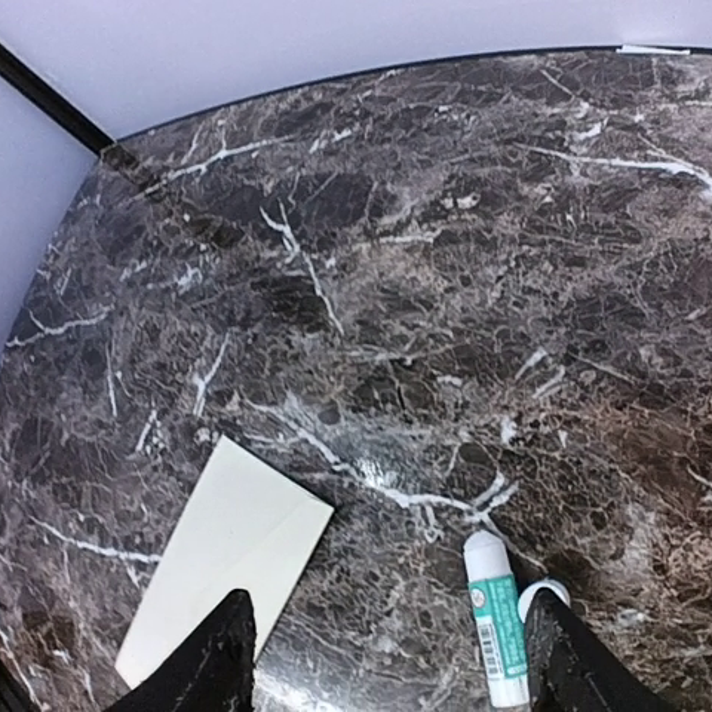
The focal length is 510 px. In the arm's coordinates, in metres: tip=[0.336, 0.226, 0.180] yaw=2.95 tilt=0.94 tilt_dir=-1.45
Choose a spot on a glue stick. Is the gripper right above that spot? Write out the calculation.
Glue stick: at (493, 586)
Going straight down, the gripper lands at: (514, 589)
Error right in the picture ≈ -0.010 m
Error up in the picture ≈ 0.002 m
Picture right, in the arm's axes = (cos(yaw), sin(yaw)) = (cos(2.95), sin(2.95)) = (-0.982, 0.190)
Picture up, in the arm's axes = (-sin(yaw), cos(yaw)) = (-0.190, -0.982)
Move = error right × picture right + error up × picture up = -0.010 × (-0.982, 0.190) + 0.002 × (-0.190, -0.982) = (0.009, -0.004) m
Target = tip + move = (0.336, 0.226) + (0.009, -0.004) = (0.345, 0.222) m
Length of the move = √(0.009² + (-0.004)²) = 0.010 m
Lined up (within 0.02 m)? 0.010 < 0.02, so yes
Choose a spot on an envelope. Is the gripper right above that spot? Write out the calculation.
Envelope: at (248, 530)
Going straight down, the gripper lands at: (514, 589)
Error right in the picture ≈ -0.172 m
Error up in the picture ≈ 0.036 m
Picture right, in the arm's axes = (cos(yaw), sin(yaw)) = (cos(2.95), sin(2.95)) = (-0.982, 0.190)
Picture up, in the arm's axes = (-sin(yaw), cos(yaw)) = (-0.190, -0.982)
Move = error right × picture right + error up × picture up = -0.172 × (-0.982, 0.190) + 0.036 × (-0.190, -0.982) = (0.162, -0.068) m
Target = tip + move = (0.336, 0.226) + (0.162, -0.068) = (0.498, 0.158) m
Length of the move = √(0.162² + (-0.068)²) = 0.176 m
Lined up (within 0.02 m)? 0.176 ≥ 0.02, so no
